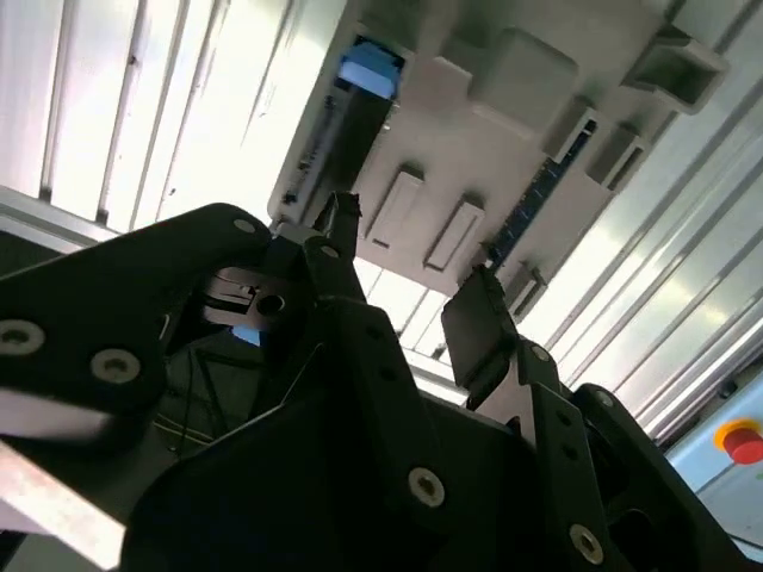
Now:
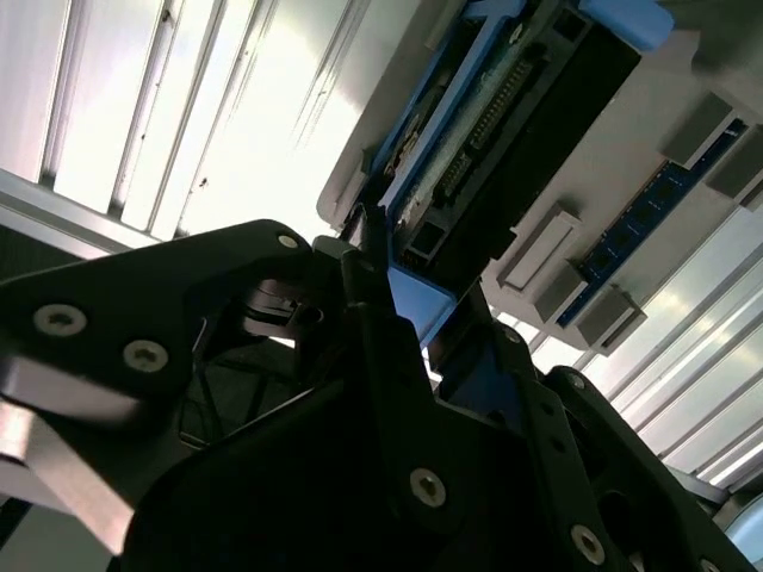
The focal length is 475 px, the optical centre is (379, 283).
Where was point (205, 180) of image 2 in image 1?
[174, 190]
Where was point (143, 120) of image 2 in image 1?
[119, 144]
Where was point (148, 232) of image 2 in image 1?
hidden
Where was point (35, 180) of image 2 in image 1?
[35, 195]
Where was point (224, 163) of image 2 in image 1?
[187, 176]
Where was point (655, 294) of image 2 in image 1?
[560, 269]
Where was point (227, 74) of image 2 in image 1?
[183, 104]
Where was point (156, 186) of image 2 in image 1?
[134, 197]
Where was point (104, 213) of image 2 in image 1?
[93, 221]
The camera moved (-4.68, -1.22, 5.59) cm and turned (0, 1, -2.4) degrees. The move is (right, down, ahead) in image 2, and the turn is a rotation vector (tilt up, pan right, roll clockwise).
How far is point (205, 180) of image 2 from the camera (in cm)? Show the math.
Same point in image 1: (174, 190)
Lens distortion: small
With the camera's turn undone = (174, 190) rotated by (0, -1, 2.4) degrees = (168, 181)
Parallax in x = 168 − 205 = -37 px
Pixels from centre = 168 − 379 = -211 px
Depth = (focal length × move right − pixels from centre × move ahead) ÷ parallax = (475 × (-4.68) − (-211) × 5.59) ÷ (-37) = (-2223 − (-1179.49)) ÷ (-37) = -1043.51 ÷ (-37) = 28.2 cm
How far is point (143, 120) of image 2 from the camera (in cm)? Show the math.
Same point in image 1: (119, 144)
Lens distortion: small
With the camera's turn undone = (119, 144) rotated by (0, -1, 2.4) degrees = (114, 132)
Parallax in x = 114 − 143 = -29 px
Pixels from centre = 114 − 379 = -265 px
Depth = (focal length × move right − pixels from centre × move ahead) ÷ parallax = (475 × (-4.68) − (-265) × 5.59) ÷ (-29) = (-2223 − (-1481.35)) ÷ (-29) = -741.65 ÷ (-29) = 25.6 cm
